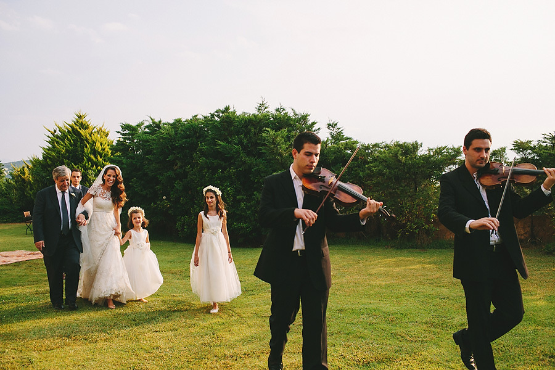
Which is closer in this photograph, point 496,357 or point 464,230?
point 464,230

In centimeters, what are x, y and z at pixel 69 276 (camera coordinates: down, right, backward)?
(158, -360, -698)

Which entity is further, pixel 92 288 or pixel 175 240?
pixel 175 240

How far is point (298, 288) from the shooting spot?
3.88m

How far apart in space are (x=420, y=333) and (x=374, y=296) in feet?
6.55

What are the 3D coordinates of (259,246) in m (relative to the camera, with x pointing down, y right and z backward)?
(2.39, -0.68, -15.71)

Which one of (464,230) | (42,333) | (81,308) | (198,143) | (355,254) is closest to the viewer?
(464,230)

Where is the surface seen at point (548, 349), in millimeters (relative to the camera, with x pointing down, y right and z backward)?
(1900, 3133, -4668)

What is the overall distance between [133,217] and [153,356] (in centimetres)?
380

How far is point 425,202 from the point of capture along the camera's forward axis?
13039mm

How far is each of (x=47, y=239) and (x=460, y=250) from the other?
6477 mm

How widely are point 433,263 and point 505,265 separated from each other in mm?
7124

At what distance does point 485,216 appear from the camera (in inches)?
156

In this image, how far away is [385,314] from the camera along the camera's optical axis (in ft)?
20.2

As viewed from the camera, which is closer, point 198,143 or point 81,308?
point 81,308

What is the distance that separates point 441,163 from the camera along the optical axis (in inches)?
516

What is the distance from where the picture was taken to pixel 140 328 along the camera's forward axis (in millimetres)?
5723

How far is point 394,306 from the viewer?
6.59 metres

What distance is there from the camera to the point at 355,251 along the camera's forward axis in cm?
1303

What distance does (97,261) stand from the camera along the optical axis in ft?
23.9

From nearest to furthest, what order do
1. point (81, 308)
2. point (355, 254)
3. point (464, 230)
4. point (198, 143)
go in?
point (464, 230)
point (81, 308)
point (355, 254)
point (198, 143)

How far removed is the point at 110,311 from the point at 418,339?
4832 mm

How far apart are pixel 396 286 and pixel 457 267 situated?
14.3 feet
